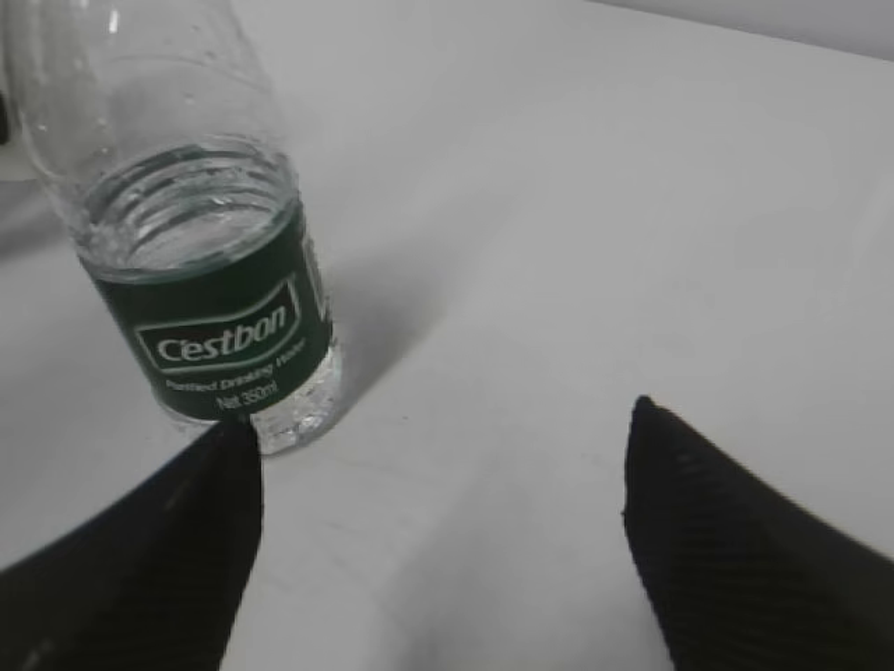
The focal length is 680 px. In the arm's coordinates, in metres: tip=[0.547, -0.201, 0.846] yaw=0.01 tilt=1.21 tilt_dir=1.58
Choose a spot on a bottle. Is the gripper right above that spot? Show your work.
Bottle: at (187, 215)
Spot straight below the gripper: (442, 634)
Error right in the image: about -0.063 m
Error up in the image: about 0.074 m
Image right, in the arm's axes = (cos(yaw), sin(yaw)) = (cos(0.01), sin(0.01)) = (1.000, 0.010)
Image up, in the arm's axes = (-sin(yaw), cos(yaw)) = (-0.010, 1.000)
Move = error right * image right + error up * image up = -0.063 * (1.000, 0.010) + 0.074 * (-0.010, 1.000) = (-0.064, 0.073) m
New position = tip + move = (0.547, -0.201) + (-0.064, 0.073) = (0.483, -0.128) m
Distance to move = sqrt((-0.064)^2 + 0.073^2) = 0.097 m
Lined up (within 0.02 m)? 0.097 >= 0.02, so no
